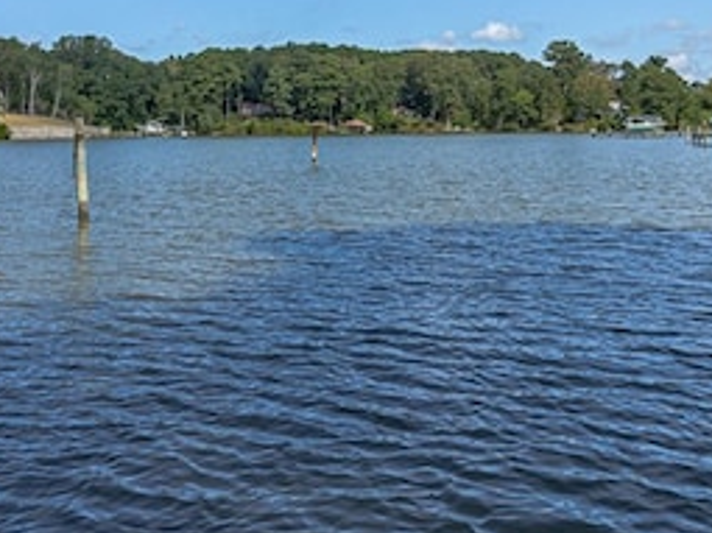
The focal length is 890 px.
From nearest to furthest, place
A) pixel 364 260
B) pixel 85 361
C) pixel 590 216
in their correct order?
1. pixel 85 361
2. pixel 364 260
3. pixel 590 216

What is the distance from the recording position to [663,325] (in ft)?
44.5

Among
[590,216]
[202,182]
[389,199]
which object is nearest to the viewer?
[590,216]

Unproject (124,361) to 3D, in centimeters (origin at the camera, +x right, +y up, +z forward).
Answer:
(-288, -116, 1094)

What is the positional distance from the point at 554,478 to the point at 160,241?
15.3 metres

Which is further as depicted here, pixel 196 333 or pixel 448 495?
pixel 196 333

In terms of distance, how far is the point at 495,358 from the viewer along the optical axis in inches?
454

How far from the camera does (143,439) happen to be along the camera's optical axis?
834 cm

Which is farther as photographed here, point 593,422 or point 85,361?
point 85,361

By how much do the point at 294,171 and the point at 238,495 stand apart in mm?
46145

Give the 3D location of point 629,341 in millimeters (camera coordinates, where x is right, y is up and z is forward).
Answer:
(3481, -907, 12527)

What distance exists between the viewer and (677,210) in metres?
29.7

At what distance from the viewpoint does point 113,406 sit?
923 cm

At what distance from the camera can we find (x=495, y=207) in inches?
1197

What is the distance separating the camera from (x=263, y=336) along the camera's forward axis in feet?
40.7

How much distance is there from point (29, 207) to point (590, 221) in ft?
59.9

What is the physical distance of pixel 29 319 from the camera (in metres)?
13.1

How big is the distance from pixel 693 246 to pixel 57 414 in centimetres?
1650

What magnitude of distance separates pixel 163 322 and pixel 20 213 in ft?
56.7

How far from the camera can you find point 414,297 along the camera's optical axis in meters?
15.3

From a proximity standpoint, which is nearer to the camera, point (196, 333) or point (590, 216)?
point (196, 333)

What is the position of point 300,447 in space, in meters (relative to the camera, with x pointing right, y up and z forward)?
(-0.54, -1.59, 8.30)

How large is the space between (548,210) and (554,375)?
19250 millimetres
